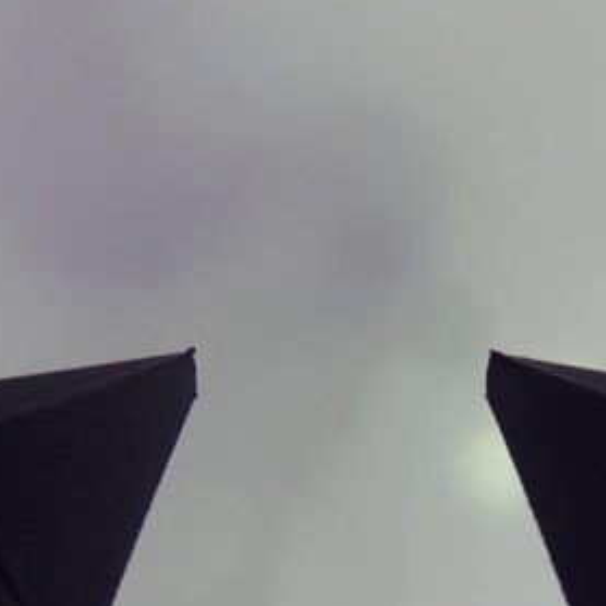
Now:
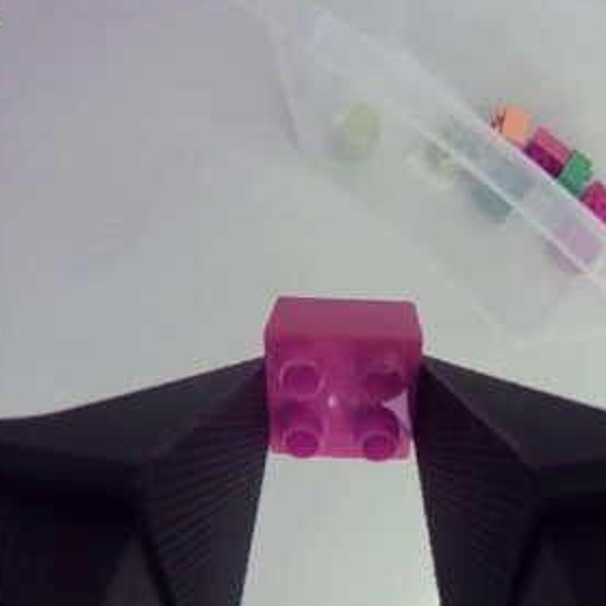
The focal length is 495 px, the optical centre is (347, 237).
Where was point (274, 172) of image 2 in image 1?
out of view
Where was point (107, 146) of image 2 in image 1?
out of view
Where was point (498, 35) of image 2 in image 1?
out of view
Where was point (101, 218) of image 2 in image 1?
out of view
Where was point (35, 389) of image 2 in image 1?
out of view
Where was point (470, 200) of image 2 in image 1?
out of view
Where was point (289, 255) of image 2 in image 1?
out of view
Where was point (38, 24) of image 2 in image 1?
out of view
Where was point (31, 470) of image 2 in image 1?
on the gripper
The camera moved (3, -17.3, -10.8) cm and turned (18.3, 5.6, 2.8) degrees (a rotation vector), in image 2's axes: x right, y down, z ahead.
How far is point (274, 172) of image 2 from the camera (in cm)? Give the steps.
Same point in image 1: out of view, so can't triangulate
Depth: about 35.7 cm
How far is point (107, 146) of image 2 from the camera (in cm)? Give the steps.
Same point in image 1: out of view, so can't triangulate
Depth: about 35.5 cm
